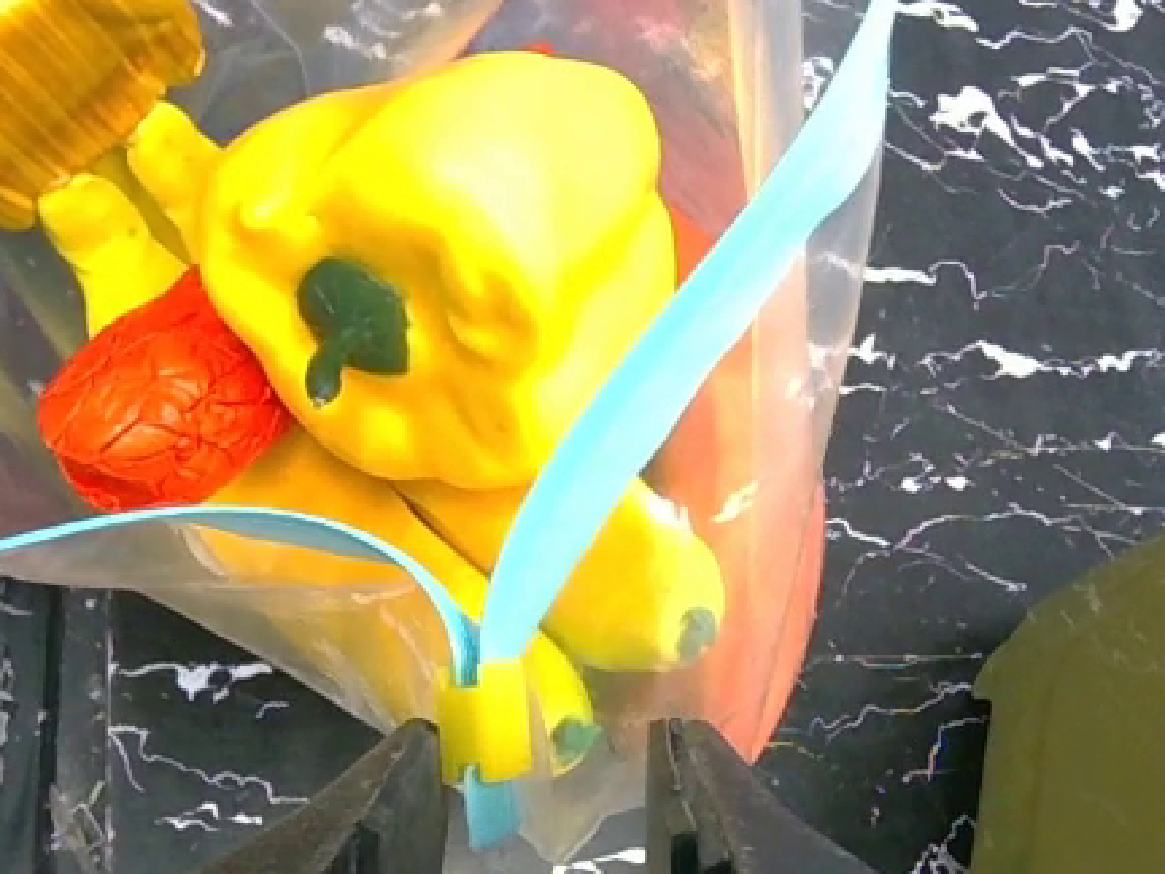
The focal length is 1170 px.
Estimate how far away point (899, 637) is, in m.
0.423
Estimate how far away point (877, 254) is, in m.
0.475
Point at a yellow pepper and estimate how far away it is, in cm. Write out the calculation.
Pixel: (427, 222)
Edge pixels: (382, 86), (456, 486)
Size in pixels = √((456 − 382)² + (486 − 86)²) = 407 px
Real size ≈ 6.2 cm
Depth = focal length × real size / size in pixels = 1170 × 6.2 / 407 = 17.8 cm
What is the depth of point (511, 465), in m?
0.178
